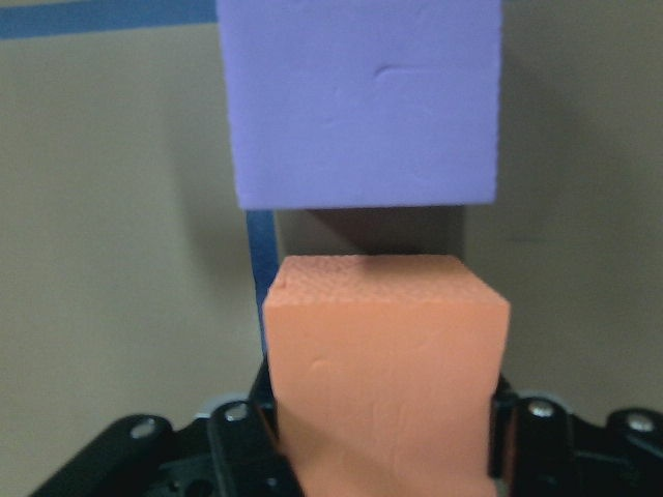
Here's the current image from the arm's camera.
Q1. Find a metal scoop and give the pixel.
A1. I'd need a view that shows the metal scoop, and this one doesn't.

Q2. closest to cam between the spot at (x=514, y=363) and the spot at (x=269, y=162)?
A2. The spot at (x=269, y=162) is nearer.

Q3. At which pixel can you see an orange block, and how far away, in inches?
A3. (x=383, y=361), 4.7 inches

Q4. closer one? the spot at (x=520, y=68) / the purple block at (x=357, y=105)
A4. The purple block at (x=357, y=105).

